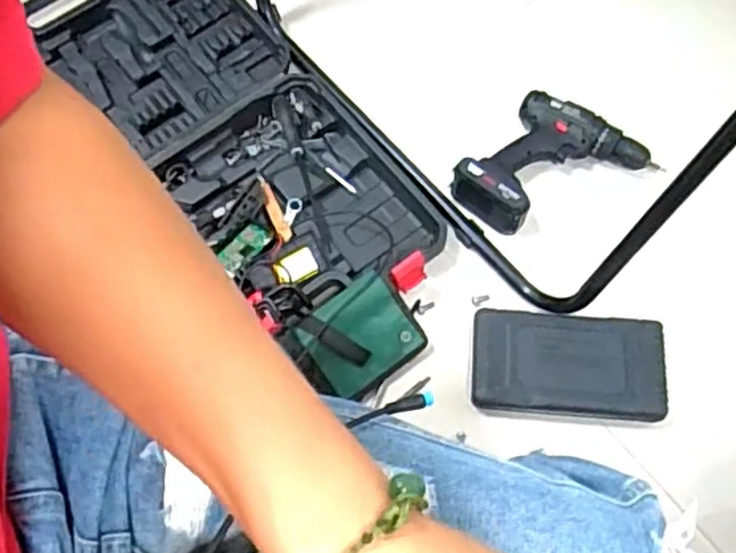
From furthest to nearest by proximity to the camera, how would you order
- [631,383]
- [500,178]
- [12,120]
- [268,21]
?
[268,21] > [500,178] > [631,383] > [12,120]

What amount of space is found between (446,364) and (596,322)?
0.601 ft

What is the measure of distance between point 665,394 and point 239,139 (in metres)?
0.625

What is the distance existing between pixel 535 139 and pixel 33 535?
2.546 ft

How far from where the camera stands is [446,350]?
36.40 inches

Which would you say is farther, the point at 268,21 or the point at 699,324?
the point at 268,21

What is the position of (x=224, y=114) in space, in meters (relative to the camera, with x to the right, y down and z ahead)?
(-0.191, -0.216, 1.017)

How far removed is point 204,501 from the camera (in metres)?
0.395

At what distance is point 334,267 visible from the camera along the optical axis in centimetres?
94.5

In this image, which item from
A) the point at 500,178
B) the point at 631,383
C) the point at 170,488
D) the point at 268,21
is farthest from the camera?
the point at 268,21

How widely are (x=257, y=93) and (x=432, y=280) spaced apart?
34.9 cm

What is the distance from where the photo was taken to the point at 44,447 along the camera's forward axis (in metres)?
0.402

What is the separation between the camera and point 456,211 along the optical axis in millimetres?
983

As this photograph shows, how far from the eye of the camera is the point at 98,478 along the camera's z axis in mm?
401

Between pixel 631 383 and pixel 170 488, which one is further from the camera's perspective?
pixel 631 383

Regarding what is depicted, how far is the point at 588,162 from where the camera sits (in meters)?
0.999

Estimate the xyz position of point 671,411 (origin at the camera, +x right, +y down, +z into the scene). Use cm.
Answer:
(36.0, 16.0, 90.2)

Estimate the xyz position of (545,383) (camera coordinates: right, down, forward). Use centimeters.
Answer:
(20.5, 12.4, 87.7)

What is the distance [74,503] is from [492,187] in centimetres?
64.4

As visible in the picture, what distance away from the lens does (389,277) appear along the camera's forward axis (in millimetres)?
890

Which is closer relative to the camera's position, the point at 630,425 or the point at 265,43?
the point at 630,425

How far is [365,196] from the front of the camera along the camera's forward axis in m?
0.998

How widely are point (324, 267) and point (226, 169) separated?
0.204m
